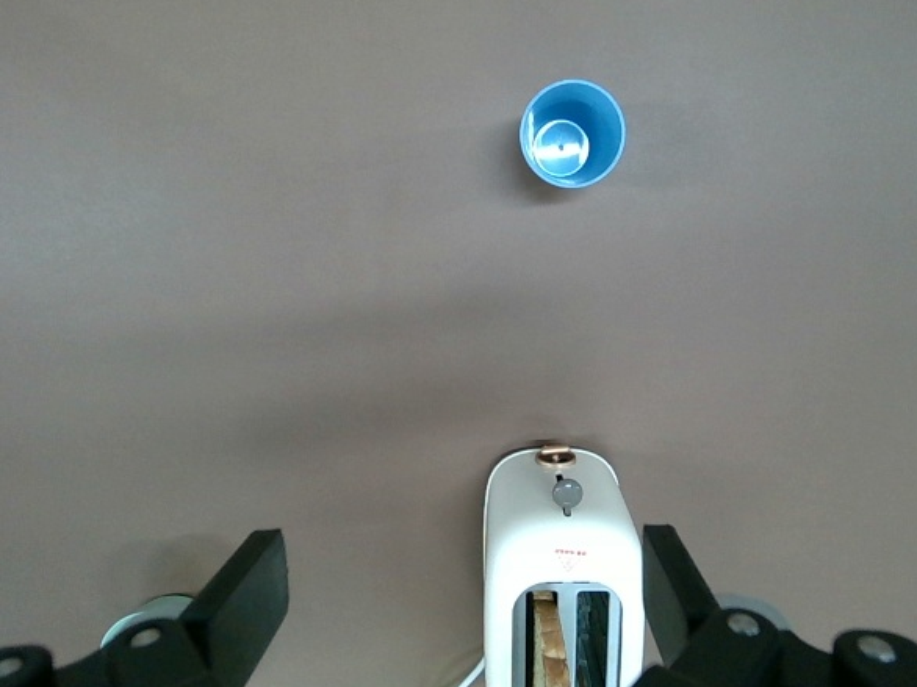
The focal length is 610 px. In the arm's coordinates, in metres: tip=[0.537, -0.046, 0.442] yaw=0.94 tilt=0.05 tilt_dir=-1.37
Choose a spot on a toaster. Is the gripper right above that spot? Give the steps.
Toaster: at (565, 623)
Spot straight below the gripper: (503, 309)
Error right in the picture: about 0.050 m
Error up in the picture: about -0.240 m
Picture right, in the arm's axes = (cos(yaw), sin(yaw)) = (cos(0.94), sin(0.94)) = (0.590, 0.808)
Picture up, in the arm's axes = (-sin(yaw), cos(yaw)) = (-0.808, 0.590)
Move = error right * picture right + error up * picture up = 0.050 * (0.590, 0.808) + (-0.240) * (-0.808, 0.590) = (0.223, -0.101) m
Target = tip + move = (0.537, -0.046) + (0.223, -0.101) = (0.760, -0.147) m
Distance to move = sqrt(0.223^2 + (-0.101)^2) = 0.245 m
Lined up (within 0.02 m)? 0.245 >= 0.02, so no
